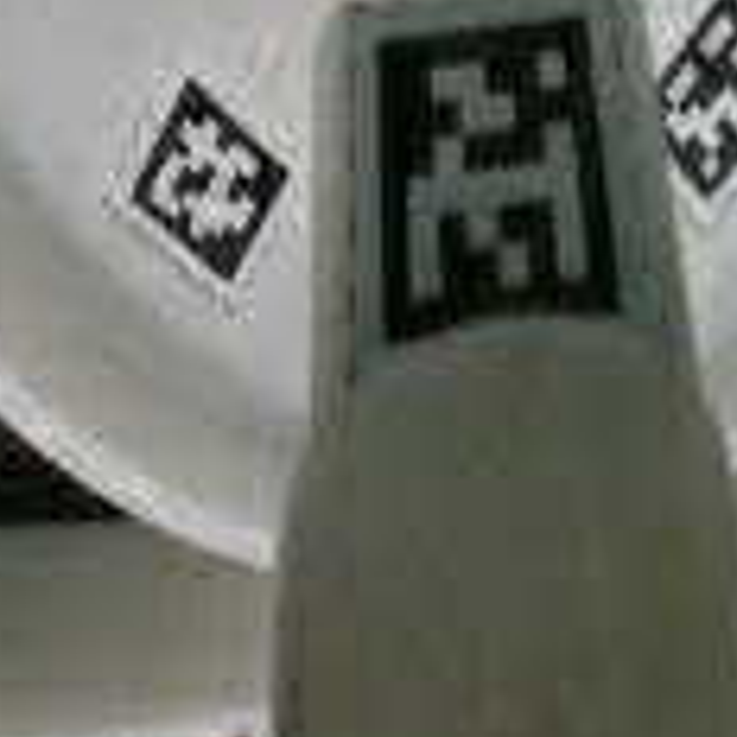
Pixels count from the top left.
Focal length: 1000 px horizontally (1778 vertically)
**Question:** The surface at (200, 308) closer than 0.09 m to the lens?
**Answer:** nope

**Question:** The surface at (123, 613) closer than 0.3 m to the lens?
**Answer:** yep

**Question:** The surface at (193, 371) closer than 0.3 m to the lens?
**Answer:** yep

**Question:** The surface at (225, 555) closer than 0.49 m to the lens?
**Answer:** yep

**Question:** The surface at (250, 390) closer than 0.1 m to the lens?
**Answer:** nope

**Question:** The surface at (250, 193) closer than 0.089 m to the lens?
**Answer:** nope

